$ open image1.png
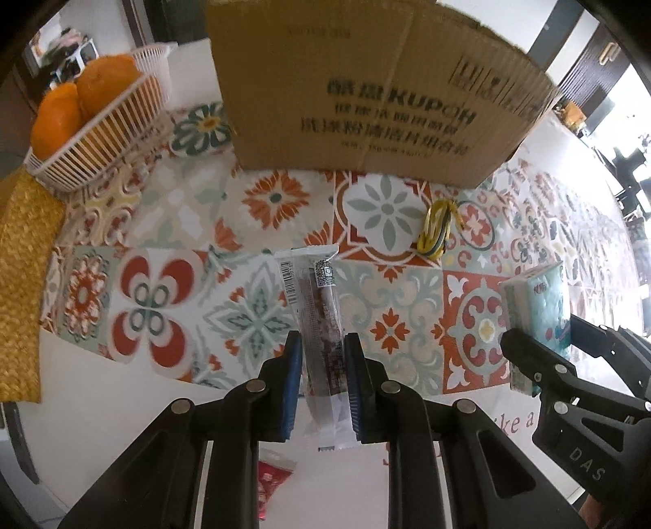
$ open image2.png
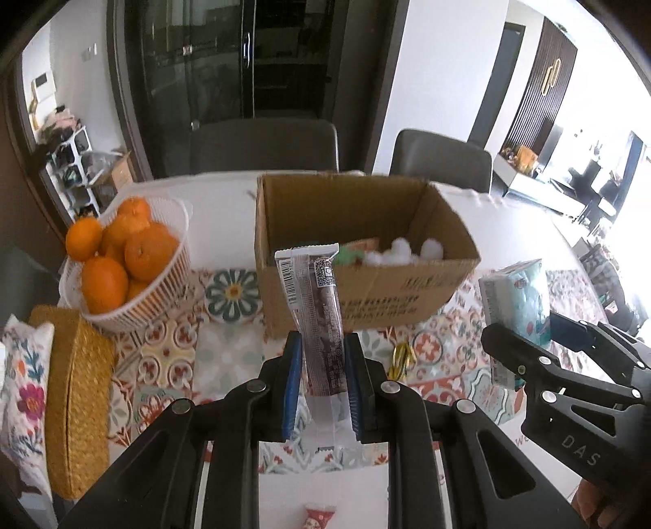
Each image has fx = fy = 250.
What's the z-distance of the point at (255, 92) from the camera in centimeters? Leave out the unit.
235.7
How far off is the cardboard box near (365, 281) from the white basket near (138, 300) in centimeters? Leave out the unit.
27.3
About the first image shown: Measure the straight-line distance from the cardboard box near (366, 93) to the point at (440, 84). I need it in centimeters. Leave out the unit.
4.9
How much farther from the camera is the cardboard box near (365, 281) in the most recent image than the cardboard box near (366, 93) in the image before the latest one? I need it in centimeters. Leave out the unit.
10.9
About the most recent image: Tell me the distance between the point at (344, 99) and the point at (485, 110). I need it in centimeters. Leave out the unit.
219.2
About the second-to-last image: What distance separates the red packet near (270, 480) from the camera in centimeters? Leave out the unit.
12.1
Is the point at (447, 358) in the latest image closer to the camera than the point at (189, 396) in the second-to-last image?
no
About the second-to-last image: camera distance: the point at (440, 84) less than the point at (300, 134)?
yes
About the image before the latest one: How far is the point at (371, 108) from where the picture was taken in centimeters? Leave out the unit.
13.5
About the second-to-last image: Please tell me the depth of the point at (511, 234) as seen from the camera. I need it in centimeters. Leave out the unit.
21.0
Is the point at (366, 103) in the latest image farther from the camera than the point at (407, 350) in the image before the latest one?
yes
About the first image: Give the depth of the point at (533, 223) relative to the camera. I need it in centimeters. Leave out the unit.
22.0
